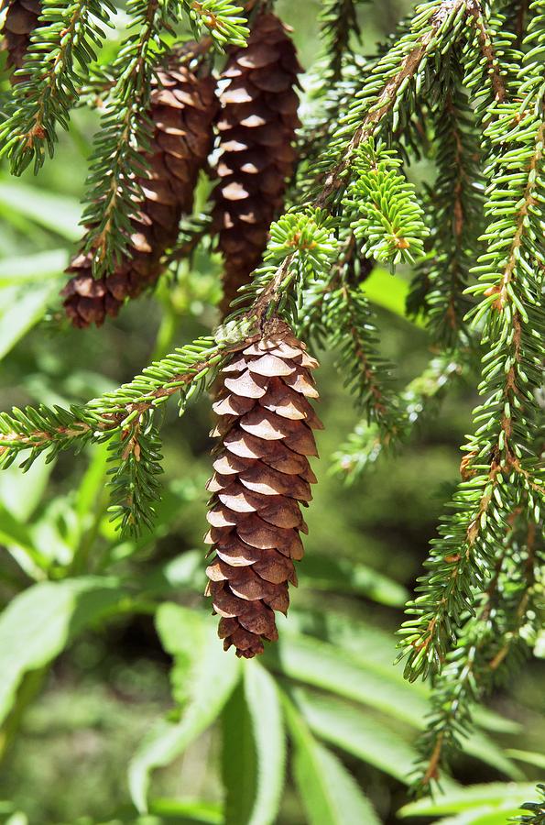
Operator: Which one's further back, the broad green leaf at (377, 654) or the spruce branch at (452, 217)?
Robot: the broad green leaf
